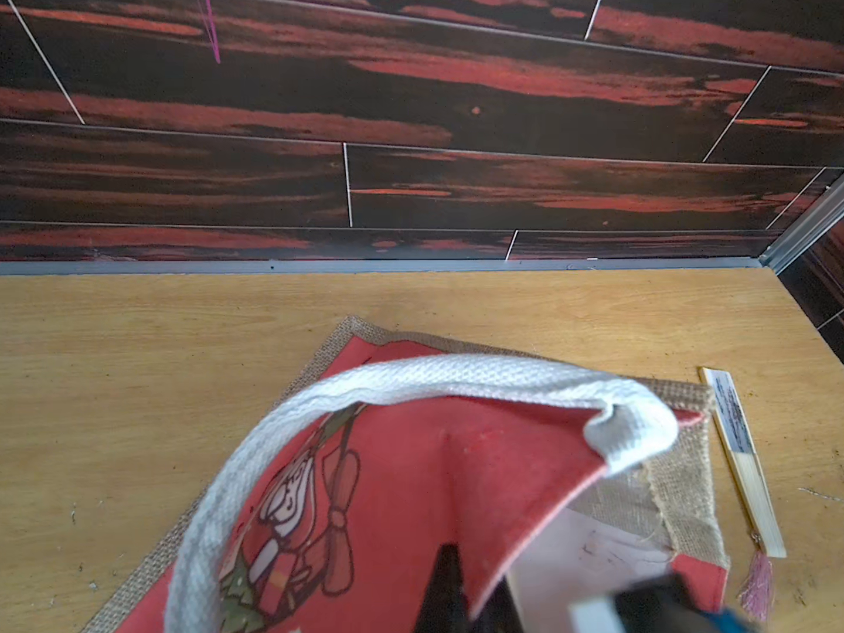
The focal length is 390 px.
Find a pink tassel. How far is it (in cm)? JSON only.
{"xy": [757, 593], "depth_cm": 38.5}
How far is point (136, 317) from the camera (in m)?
0.424
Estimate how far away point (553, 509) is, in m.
0.077
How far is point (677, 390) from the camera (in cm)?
10.9
